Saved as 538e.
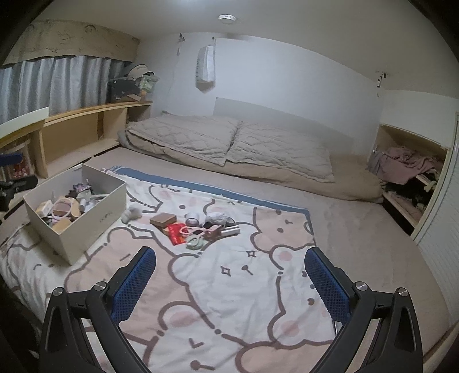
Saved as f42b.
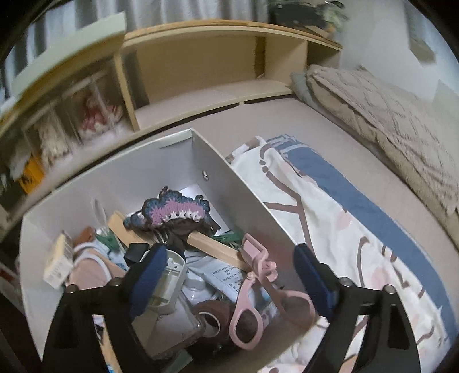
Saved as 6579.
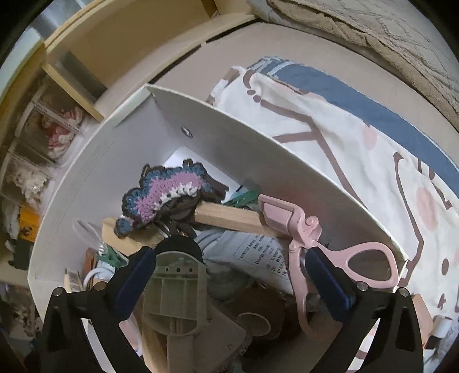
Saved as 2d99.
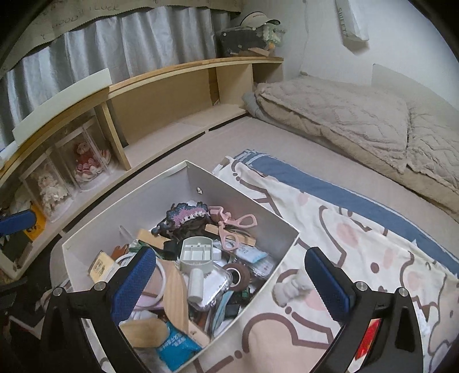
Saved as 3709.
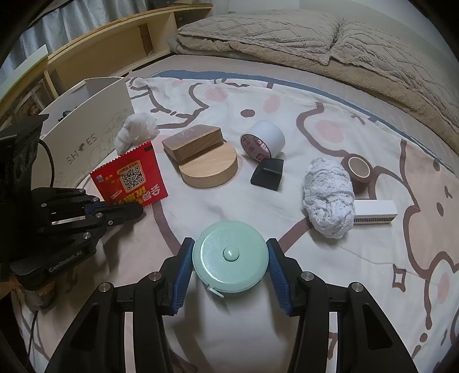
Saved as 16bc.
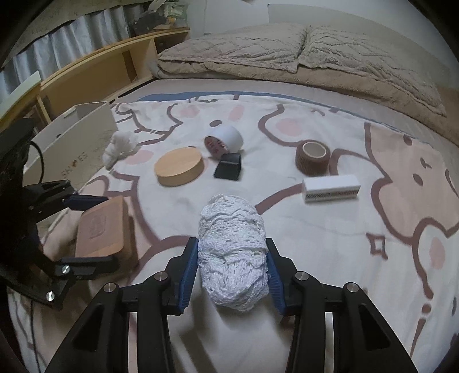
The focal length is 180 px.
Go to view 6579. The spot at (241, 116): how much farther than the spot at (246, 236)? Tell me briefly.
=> Depth difference is 7.8 cm.
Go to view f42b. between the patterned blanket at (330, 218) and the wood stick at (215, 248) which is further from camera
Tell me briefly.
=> The patterned blanket is the farther one.
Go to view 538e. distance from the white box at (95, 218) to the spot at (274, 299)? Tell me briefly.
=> Somewhere around 50.6 cm.
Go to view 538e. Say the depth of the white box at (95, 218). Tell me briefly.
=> Around 37.2 cm.
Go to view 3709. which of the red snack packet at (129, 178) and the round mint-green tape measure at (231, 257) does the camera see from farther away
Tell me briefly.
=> I'd go with the red snack packet.
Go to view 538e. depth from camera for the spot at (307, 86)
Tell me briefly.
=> The depth is 104.9 cm.
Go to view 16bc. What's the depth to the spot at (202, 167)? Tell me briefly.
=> Somewhere near 21.7 cm.
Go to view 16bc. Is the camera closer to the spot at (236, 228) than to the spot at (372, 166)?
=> Yes.
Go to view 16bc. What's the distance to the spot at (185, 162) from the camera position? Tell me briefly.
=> Approximately 21.1 cm.
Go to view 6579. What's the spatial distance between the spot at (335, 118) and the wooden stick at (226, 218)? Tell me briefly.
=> About 18.7 cm.
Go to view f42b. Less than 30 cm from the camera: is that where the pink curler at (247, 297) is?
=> Yes.
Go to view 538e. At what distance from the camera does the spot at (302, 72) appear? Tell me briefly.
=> It's about 100.4 cm away.
